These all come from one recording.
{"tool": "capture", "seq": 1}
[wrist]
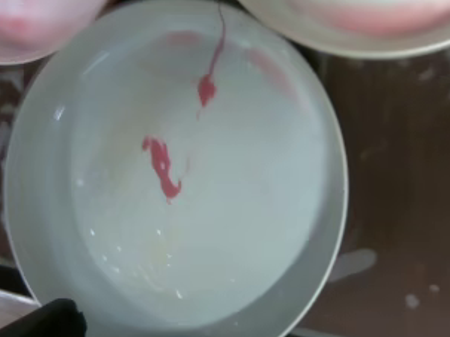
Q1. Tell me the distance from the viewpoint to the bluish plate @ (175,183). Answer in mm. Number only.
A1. 273

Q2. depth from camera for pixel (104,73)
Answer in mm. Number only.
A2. 285

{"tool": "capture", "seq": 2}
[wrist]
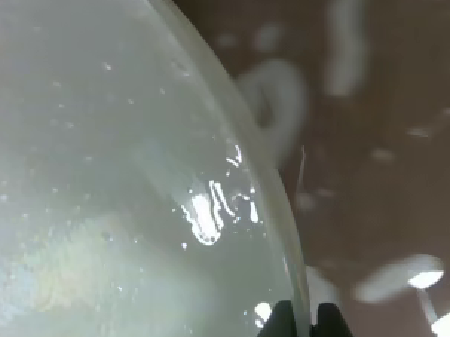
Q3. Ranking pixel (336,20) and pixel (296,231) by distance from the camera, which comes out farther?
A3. pixel (296,231)

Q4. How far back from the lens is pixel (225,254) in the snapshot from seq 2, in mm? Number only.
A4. 123

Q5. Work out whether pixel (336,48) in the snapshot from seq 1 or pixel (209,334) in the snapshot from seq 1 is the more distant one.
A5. pixel (209,334) in the snapshot from seq 1

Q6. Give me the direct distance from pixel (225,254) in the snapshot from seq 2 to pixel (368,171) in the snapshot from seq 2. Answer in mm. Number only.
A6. 57

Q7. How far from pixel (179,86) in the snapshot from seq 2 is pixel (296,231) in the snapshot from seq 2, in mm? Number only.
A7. 69

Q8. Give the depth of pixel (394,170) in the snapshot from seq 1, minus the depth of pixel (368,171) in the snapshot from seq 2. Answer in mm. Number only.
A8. 74

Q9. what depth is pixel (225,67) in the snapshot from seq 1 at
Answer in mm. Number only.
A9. 257

